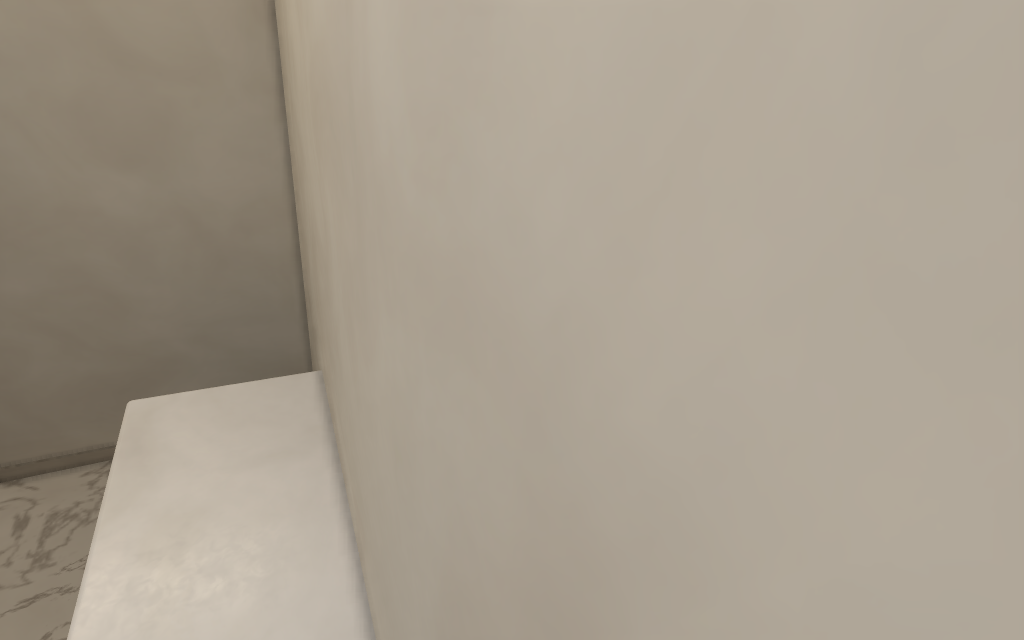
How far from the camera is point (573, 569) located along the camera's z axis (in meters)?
0.159

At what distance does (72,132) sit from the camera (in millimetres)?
1338

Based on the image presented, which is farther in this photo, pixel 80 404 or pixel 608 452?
pixel 80 404

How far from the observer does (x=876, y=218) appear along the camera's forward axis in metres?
0.067

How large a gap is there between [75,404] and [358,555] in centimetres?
172.6

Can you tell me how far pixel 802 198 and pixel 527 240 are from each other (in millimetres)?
97

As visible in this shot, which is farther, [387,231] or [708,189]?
[387,231]

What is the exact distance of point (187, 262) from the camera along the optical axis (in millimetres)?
1699

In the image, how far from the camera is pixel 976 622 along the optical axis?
0.203 feet

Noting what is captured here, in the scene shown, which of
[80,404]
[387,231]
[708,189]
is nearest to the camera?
[708,189]

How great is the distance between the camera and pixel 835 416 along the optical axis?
75mm

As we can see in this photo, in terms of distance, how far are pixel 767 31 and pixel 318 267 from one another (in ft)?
3.726

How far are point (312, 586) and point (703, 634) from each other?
111.0 cm

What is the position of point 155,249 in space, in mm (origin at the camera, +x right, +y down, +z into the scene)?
(-1365, -270, 1624)

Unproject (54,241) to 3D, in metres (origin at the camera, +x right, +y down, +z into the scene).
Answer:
(-1.592, -0.273, 1.476)

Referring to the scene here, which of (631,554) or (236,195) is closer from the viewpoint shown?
(631,554)

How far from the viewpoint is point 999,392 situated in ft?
0.188

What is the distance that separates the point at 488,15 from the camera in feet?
0.546

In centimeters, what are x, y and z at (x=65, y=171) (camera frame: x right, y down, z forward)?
(-145.7, -48.5, 138.3)

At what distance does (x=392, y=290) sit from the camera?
0.371 meters

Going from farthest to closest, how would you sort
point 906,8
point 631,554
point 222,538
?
point 222,538 > point 631,554 > point 906,8

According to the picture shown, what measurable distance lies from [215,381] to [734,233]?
2488 mm

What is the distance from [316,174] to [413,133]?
679mm
